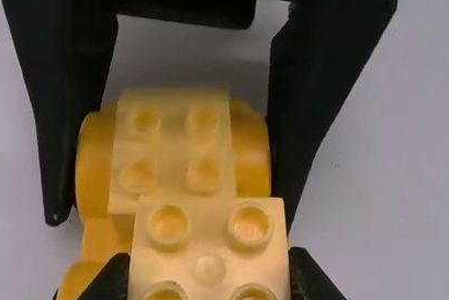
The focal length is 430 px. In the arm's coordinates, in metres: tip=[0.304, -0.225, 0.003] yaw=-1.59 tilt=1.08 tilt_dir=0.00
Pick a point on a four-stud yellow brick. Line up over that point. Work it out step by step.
Four-stud yellow brick: pixel (209, 293)
Where the gripper would land: (209, 276)
Gap right in the image ≈ 0.000 m
Gap up in the image ≈ -0.007 m
Image right, in the arm's axes = (cos(yaw), sin(yaw)) = (cos(-1.59), sin(-1.59)) = (-0.019, -1.000)
Image up, in the arm's axes = (-sin(yaw), cos(yaw)) = (1.000, -0.019)
Move = gap right * image right + gap up * image up = 0.000 * (-0.019, -1.000) + (-0.007) * (1.000, -0.019) = (-0.007, 0.000) m
Goal = tip + move = (0.304, -0.225) + (-0.007, 0.000) = (0.297, -0.225) m
Distance to move = sqrt((-0.007)^2 + 0.000^2) = 0.007 m
Lined up already (within 0.02 m)? 0.007 < 0.02, so yes
